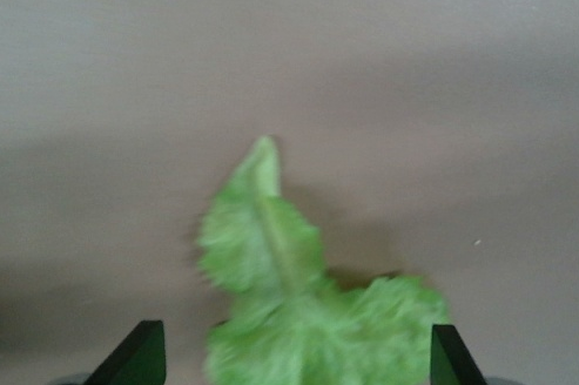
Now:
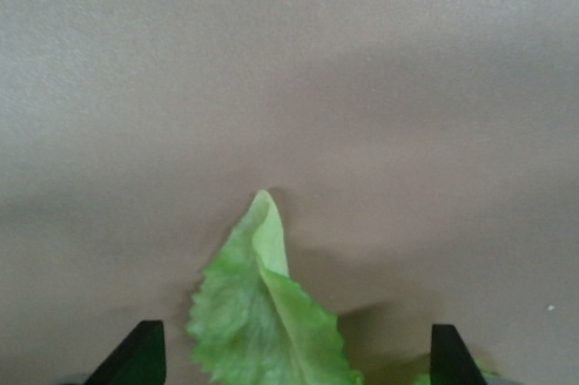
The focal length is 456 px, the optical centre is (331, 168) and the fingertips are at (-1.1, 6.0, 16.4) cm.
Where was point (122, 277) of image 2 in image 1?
[147, 201]
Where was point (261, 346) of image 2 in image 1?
[255, 258]
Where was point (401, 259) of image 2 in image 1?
[367, 199]
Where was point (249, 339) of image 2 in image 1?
[246, 253]
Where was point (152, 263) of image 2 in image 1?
[172, 190]
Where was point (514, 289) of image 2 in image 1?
[451, 227]
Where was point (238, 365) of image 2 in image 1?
[237, 273]
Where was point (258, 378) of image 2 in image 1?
[252, 284]
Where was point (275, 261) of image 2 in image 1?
[271, 191]
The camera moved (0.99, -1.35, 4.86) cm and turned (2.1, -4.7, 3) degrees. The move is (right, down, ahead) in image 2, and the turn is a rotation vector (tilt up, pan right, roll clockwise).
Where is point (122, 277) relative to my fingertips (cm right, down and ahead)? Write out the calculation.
In image 1: (147, 201)
Lens distortion: small
With the camera's turn undone = (147, 201) rotated by (-2.1, 4.7, -3) degrees = (191, 225)
Shift in x = 191 - 122 = 69 px
Pixels from centre = 191 - 331 = -140 px
Depth = (focal length * move right - pixels from centre * move ahead) / shift = (456 * 0.99 - (-140) * 4.86) / 69 = (451.44 - (-680.4)) / 69 = 1131.84 / 69 = 16.4 cm
Right of the camera = (x - centre x) * depth / focal length = (122 - 331) * 16.4 / 456 = -7.5 cm
Down from the camera = (y - centre y) * depth / focal length = (277 - 168) * 16.4 / 456 = 3.9 cm
Offset = (right, down, depth) - fingertips = (-7.5, 3.9, 16.4) - (-1.1, 6.0, 16.4) = (-6.4, -2.1, 0.0) cm
Between the fingers? no
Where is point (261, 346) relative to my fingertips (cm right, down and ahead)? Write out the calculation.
In image 1: (255, 258)
Lens distortion: small
With the camera's turn undone = (255, 258) rotated by (-2.1, 4.7, -3) degrees = (298, 277)
Shift in y = 277 - 346 = -69 px
Pixels from centre = 277 - 168 = 109 px
Depth = (focal length * move down - pixels from centre * move ahead) / shift = (456 * (-1.35) - 109 * 4.86) / (-69) = (-615.6 - 529.74) / (-69) = -1145.34 / (-69) = 16.6 cm
Right of the camera = (x - centre x) * depth / focal length = (261 - 331) * 16.6 / 456 = -2.5 cm
Down from the camera = (y - centre y) * depth / focal length = (346 - 168) * 16.6 / 456 = 6.5 cm
Offset = (right, down, depth) - fingertips = (-2.5, 6.5, 16.6) - (-1.1, 6.0, 16.4) = (-1.4, 0.5, 0.2) cm
Between the fingers? yes
